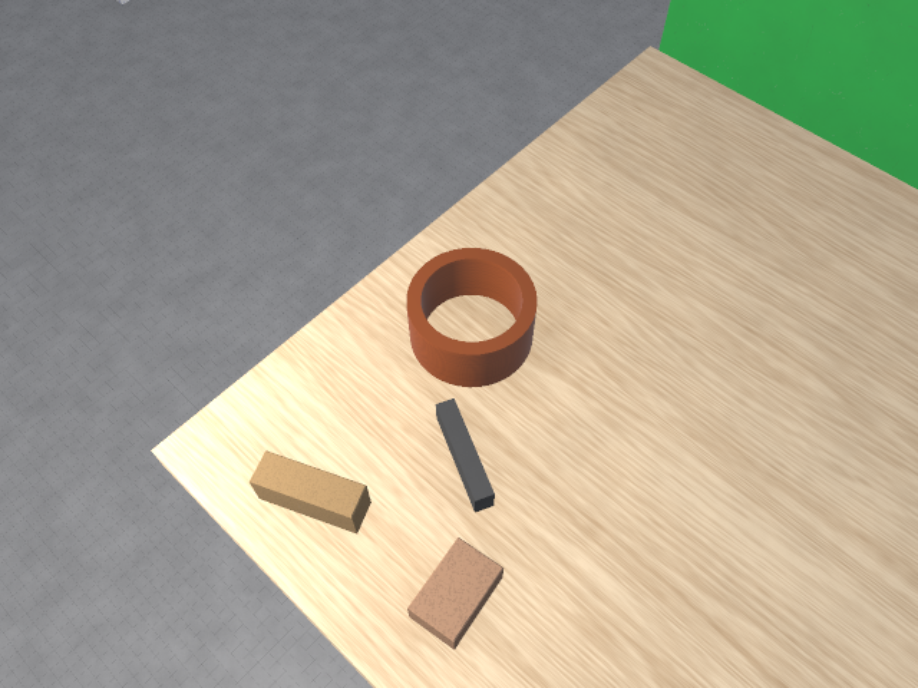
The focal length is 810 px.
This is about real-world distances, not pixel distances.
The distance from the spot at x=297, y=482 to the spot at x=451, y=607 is 13 centimetres.
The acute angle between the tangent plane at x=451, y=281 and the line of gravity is 0°.
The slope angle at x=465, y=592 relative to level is 0°.
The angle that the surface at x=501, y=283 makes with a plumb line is 0°.
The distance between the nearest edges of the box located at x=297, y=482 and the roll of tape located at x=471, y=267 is 11 centimetres.
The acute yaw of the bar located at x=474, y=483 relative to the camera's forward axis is 20°.
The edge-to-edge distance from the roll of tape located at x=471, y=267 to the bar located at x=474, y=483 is 2 centimetres.
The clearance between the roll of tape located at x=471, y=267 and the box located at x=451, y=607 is 13 centimetres.
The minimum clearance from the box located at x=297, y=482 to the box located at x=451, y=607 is 6 centimetres.
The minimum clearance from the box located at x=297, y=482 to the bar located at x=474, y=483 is 7 centimetres.
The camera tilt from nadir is 32°.
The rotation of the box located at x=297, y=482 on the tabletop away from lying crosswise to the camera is 20°.
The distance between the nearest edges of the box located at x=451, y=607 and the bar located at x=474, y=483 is 3 centimetres.
